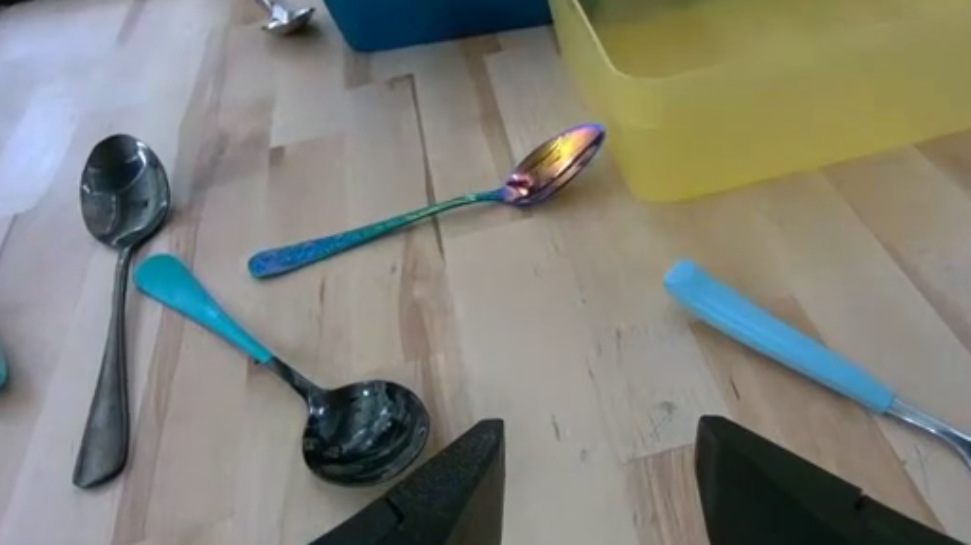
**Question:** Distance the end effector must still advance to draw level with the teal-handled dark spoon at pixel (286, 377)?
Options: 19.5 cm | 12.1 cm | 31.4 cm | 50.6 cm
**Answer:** 12.1 cm

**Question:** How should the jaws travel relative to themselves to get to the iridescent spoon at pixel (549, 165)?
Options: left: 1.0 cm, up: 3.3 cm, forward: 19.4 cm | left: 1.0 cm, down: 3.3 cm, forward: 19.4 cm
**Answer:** left: 1.0 cm, up: 3.3 cm, forward: 19.4 cm

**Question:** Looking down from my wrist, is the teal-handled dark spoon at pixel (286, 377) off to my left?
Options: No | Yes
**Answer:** Yes

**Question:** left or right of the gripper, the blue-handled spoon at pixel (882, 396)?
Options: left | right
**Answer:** right

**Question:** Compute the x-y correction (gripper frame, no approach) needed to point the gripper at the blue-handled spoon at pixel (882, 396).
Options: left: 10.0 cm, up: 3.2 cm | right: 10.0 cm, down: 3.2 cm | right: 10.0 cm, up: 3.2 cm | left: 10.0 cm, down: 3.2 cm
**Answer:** right: 10.0 cm, down: 3.2 cm

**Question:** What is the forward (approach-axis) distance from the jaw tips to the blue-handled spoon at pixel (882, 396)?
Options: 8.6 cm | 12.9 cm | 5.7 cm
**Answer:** 8.6 cm

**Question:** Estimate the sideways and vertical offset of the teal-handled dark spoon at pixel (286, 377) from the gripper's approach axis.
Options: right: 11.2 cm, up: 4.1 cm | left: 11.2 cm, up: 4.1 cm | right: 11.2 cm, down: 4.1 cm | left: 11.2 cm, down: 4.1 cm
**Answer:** left: 11.2 cm, down: 4.1 cm

